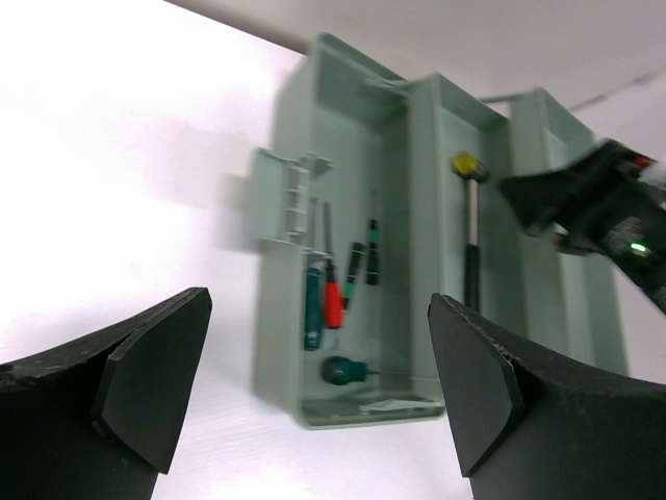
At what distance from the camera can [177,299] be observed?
0.128 m

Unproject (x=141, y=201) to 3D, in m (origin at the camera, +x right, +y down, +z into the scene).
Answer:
(-0.195, -0.053, 0.412)

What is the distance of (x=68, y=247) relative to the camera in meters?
0.366

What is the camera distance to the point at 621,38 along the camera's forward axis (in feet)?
2.010

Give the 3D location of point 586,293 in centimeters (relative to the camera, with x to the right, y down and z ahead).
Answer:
(35.3, 5.5, 56.5)

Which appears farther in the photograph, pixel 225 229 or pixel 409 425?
pixel 409 425

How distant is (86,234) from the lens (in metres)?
0.377

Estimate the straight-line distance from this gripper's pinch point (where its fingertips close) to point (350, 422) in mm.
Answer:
283

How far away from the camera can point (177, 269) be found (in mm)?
422

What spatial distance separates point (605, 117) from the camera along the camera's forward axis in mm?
763

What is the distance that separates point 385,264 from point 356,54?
275 millimetres

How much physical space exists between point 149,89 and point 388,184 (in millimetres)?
336

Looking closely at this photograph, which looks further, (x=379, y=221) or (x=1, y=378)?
(x=379, y=221)

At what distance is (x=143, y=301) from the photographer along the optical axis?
0.396m

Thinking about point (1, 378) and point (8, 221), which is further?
point (8, 221)

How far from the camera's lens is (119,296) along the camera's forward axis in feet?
1.259

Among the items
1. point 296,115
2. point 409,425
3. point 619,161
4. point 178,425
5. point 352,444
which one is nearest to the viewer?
point 178,425

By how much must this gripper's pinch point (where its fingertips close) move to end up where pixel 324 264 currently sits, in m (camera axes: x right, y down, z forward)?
(-0.006, -0.003, 0.382)

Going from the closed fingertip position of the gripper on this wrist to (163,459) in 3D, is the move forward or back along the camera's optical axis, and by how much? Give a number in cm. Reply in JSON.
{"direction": "back", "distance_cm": 3.7}

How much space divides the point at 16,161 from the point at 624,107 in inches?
36.10

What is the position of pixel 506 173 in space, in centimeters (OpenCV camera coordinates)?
(22.8, -10.6, 53.6)

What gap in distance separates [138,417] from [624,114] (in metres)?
0.913

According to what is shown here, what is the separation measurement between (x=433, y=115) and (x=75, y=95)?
1.238ft

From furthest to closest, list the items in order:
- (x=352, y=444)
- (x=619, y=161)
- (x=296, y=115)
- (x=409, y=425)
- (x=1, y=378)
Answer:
1. (x=409, y=425)
2. (x=352, y=444)
3. (x=296, y=115)
4. (x=619, y=161)
5. (x=1, y=378)

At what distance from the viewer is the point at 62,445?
0.232ft

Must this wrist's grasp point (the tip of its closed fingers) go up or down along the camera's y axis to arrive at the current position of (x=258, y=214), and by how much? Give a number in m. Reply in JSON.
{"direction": "up", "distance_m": 0.054}
